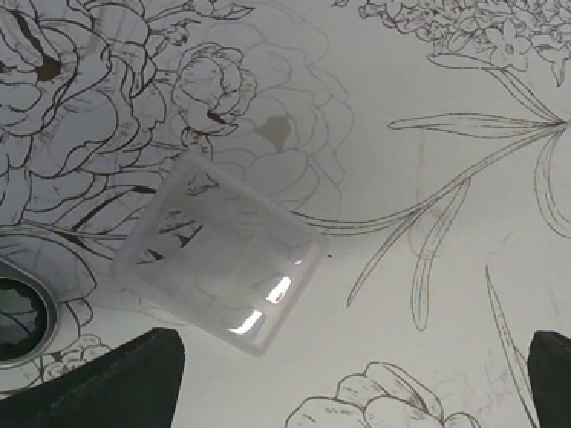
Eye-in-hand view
[request] distance camera the spot at pixel (334,370)
Report lengths in cm.
[reply] Around 23.2 cm.
[request] what is distance between the spot at pixel (334,370) and the spot at pixel (98,196)
Report lengths in cm.
[reply] Around 10.8 cm.
[request] Check: the spot at pixel (92,61) nearer than 40 cm to camera? Answer yes or no.
[reply] Yes.
[request] How far from the camera would you say the spot at pixel (334,138) is in cm?
[reply] Around 23.3 cm.
[request] Say how far the spot at pixel (92,61) is from the spot at pixel (250,55). Report lengths in cm.
[reply] Around 5.3 cm.
